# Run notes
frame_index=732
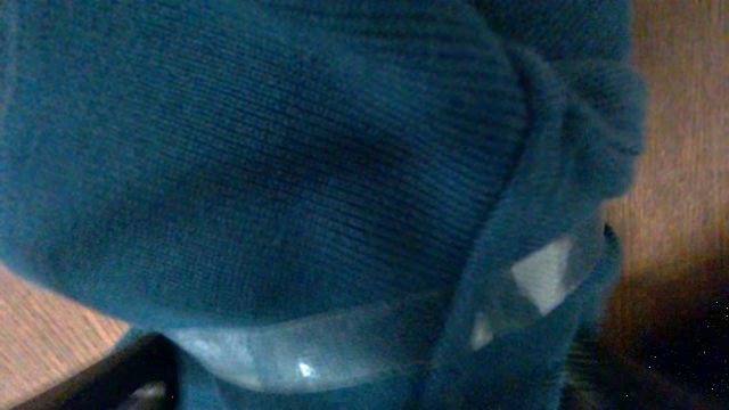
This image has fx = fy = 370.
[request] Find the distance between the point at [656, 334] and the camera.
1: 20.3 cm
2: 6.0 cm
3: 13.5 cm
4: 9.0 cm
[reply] 3
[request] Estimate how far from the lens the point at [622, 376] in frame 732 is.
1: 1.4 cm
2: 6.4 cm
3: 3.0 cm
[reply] 2
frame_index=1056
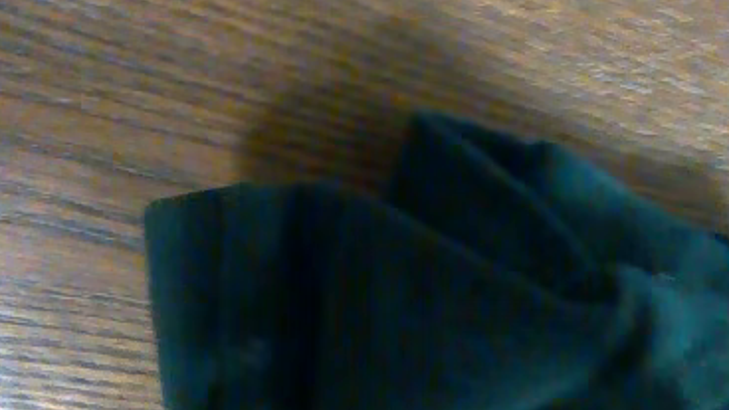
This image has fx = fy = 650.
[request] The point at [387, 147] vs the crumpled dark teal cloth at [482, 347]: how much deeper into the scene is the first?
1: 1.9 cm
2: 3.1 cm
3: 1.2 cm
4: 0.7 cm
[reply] 2
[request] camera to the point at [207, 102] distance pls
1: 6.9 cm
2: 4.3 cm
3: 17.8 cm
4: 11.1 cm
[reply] 4
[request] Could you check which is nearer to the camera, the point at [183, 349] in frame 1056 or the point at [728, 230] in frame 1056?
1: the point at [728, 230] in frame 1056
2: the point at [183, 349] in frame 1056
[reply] 2
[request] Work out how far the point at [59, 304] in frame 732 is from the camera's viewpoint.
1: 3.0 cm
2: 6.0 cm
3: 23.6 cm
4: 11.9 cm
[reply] 4
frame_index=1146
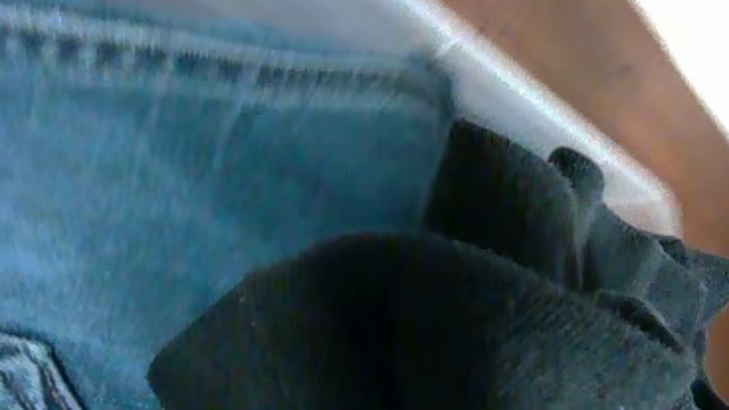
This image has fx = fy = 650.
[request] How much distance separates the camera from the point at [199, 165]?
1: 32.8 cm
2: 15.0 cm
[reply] 2
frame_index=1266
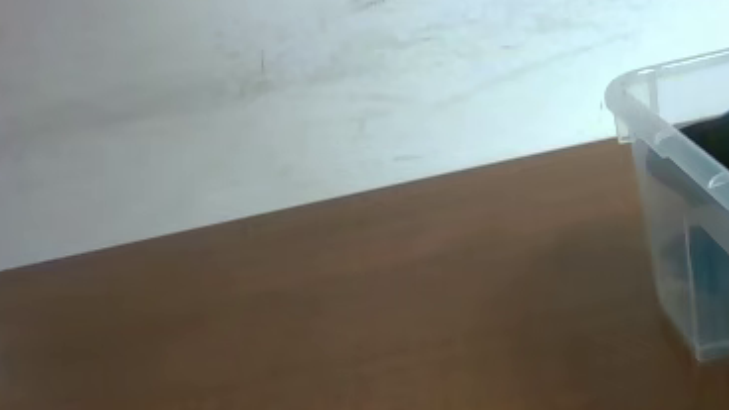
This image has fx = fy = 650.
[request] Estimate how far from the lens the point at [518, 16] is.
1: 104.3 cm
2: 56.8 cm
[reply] 2
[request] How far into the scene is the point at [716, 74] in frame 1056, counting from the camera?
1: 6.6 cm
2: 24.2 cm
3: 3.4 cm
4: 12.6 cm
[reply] 4
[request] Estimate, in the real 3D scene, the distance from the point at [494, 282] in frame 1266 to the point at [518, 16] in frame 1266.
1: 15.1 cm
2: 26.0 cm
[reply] 2
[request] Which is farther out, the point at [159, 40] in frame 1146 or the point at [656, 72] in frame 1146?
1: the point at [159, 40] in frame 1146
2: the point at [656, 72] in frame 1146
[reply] 2
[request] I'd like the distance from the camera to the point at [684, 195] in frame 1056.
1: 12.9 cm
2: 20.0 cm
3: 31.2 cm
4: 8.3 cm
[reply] 1
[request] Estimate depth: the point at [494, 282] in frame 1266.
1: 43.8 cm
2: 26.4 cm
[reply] 1
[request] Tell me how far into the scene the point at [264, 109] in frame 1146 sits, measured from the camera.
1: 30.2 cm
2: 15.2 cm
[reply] 2
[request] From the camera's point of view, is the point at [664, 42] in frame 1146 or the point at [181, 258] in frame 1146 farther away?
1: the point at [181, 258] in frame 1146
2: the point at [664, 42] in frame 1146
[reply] 2
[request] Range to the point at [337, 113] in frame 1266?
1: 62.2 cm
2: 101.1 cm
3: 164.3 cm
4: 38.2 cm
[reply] 1
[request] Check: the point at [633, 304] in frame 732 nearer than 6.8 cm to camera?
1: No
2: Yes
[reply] 1
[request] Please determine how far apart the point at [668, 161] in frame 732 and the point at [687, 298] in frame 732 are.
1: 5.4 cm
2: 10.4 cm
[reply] 1
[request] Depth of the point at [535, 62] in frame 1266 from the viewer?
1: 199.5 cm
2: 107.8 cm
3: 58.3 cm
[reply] 3
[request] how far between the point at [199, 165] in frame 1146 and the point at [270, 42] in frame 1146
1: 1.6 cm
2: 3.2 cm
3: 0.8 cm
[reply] 2
